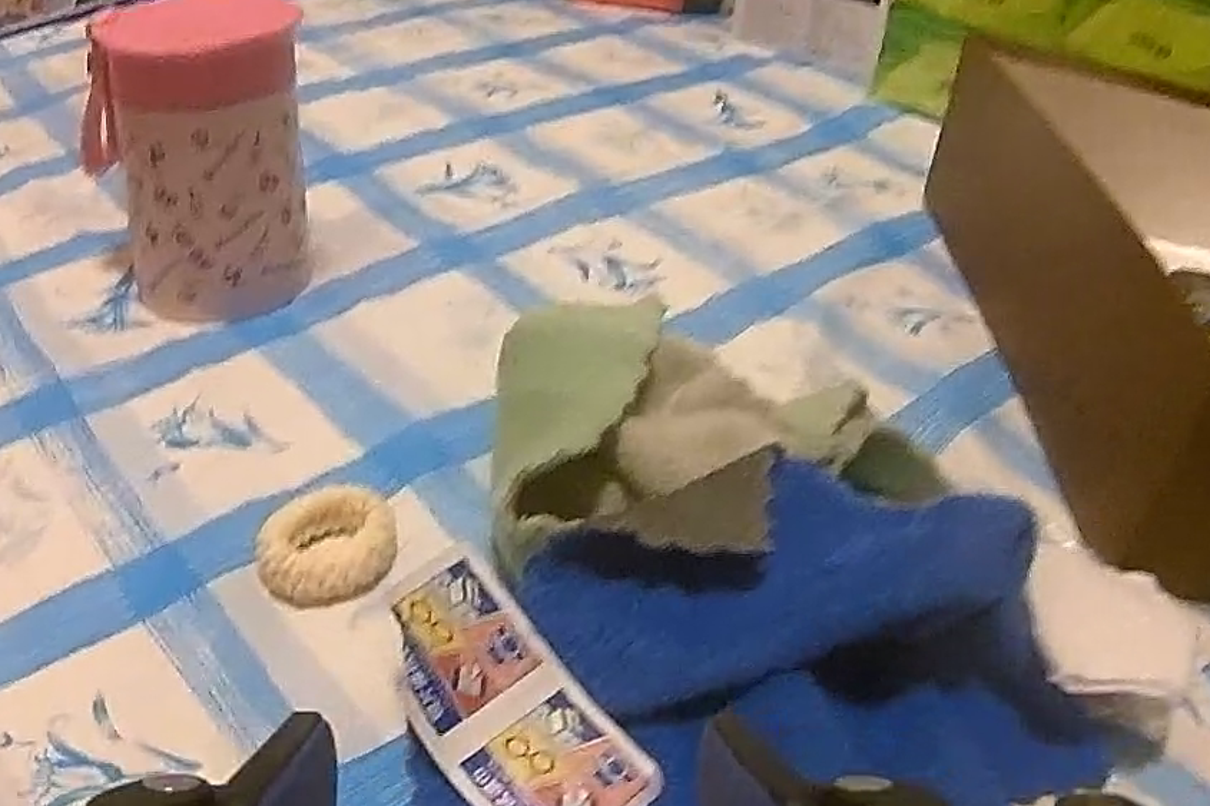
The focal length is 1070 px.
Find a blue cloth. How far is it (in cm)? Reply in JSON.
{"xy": [781, 613], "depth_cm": 32.2}
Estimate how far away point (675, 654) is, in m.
0.323
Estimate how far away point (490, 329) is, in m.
0.486
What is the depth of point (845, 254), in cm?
56.9
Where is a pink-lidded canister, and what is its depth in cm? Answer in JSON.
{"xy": [202, 155], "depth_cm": 42.8}
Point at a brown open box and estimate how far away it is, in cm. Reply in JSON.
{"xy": [1183, 345], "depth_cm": 33.5}
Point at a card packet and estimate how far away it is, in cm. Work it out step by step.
Pixel: (514, 713)
Edges: (440, 772), (563, 665)
Size in pixels = sqrt((563 - 440)^2 + (772 - 665)^2) = 163 px
True size ≈ 5.0 cm
Distance from the camera = focal length * true size / size in pixels = 1070 * 5.0 / 163 = 32.8 cm
